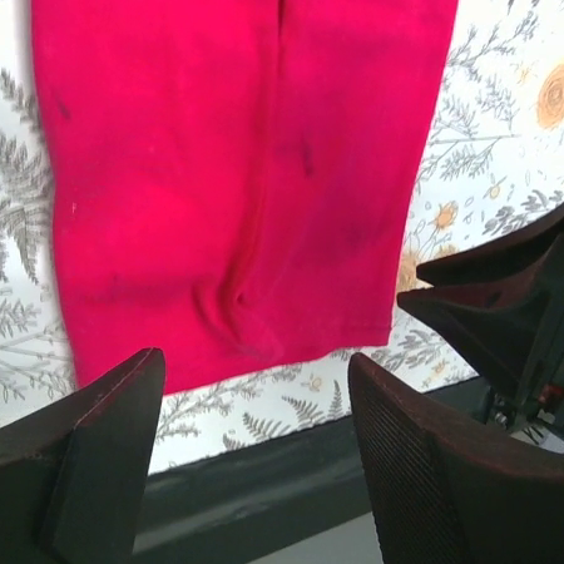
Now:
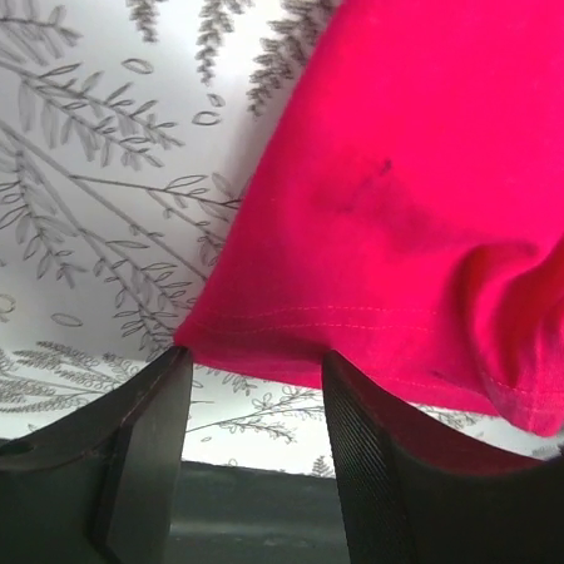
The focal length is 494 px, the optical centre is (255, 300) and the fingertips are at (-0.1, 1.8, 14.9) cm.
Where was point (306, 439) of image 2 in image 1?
[205, 428]
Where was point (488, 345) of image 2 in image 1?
[223, 327]
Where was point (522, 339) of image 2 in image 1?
[234, 317]
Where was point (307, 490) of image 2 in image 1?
[238, 465]
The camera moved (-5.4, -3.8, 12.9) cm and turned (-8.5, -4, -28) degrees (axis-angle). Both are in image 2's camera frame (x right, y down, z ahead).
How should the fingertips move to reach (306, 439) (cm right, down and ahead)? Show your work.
In image 1: (205, 428)
Lens distortion: small
With the camera's turn undone = (205, 428) rotated by (8.5, 4, 28) degrees = (204, 325)
Parallax in y = 325 - 439 = -114 px
Pixels from centre = 325 - 300 = 25 px
Depth = (focal length * move down - pixels from centre * move ahead) / parallax = (494 * (-3.8) - 25 * 12.9) / (-114) = (-1877.2 - 322.5) / (-114) = -2199.7 / (-114) = 19.3 cm
Right of the camera = (x - centre x) * depth / focal length = (306 - 255) * 19.3 / 494 = 2.0 cm
Down from the camera = (y - centre y) * depth / focal length = (439 - 300) * 19.3 / 494 = 5.4 cm
Offset = (right, down, depth) - fingertips = (2.0, 5.4, 19.3) - (-0.1, 1.8, 14.9) = (2.1, 3.6, 4.4) cm
Between the fingers? no
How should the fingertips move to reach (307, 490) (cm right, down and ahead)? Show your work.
In image 1: (238, 465)
Lens distortion: small
With the camera's turn undone = (238, 465) rotated by (8.5, 4, 28) degrees = (216, 371)
Parallax in y = 371 - 490 = -119 px
Pixels from centre = 371 - 300 = 71 px
Depth = (focal length * move down - pixels from centre * move ahead) / parallax = (494 * (-3.8) - 71 * 12.9) / (-119) = (-1877.2 - 915.9) / (-119) = -2793.1 / (-119) = 23.5 cm
Right of the camera = (x - centre x) * depth / focal length = (307 - 255) * 23.5 / 494 = 2.5 cm
Down from the camera = (y - centre y) * depth / focal length = (490 - 300) * 23.5 / 494 = 9.0 cm
Offset = (right, down, depth) - fingertips = (2.5, 9.0, 23.5) - (-0.1, 1.8, 14.9) = (2.6, 7.2, 8.6) cm
Between the fingers? no
